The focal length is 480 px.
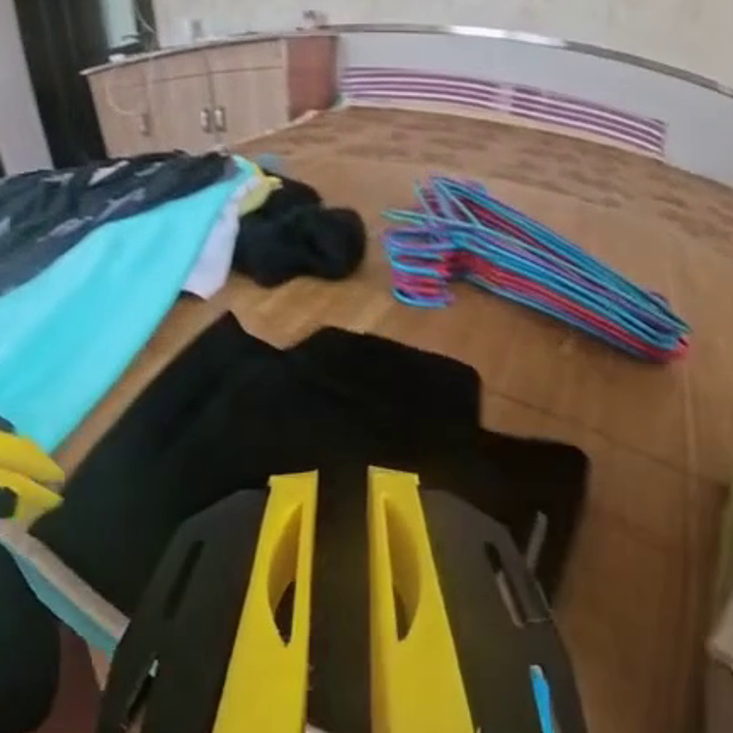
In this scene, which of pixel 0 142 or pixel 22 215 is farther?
pixel 0 142

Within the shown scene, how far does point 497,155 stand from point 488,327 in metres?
1.014

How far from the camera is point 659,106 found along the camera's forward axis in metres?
1.566

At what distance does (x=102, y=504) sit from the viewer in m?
0.318

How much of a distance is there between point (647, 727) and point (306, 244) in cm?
61.1

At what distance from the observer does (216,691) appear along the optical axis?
0.057 m

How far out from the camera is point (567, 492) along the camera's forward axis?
33.3 cm

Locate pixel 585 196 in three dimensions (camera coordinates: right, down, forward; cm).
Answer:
(52.0, -42.7, 108.1)

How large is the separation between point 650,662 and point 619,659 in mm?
26

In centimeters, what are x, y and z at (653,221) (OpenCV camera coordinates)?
(65.5, -36.2, 99.9)

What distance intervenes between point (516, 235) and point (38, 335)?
618 millimetres

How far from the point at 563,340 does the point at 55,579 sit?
1.857 ft

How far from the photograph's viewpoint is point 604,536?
333 mm

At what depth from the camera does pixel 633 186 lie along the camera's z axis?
1244mm

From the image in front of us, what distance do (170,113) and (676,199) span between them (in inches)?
81.71

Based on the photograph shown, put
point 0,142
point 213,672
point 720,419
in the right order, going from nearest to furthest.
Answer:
point 213,672, point 720,419, point 0,142

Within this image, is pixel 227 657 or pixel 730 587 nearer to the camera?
pixel 227 657

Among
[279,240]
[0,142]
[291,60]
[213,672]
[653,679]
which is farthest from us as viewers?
[0,142]

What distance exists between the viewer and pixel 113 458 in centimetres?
34.7

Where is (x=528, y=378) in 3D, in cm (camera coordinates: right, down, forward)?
(16.7, 0.8, 48.7)

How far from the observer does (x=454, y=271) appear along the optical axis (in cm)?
63.6

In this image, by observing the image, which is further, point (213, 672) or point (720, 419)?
point (720, 419)

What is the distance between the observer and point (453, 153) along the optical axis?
1340mm
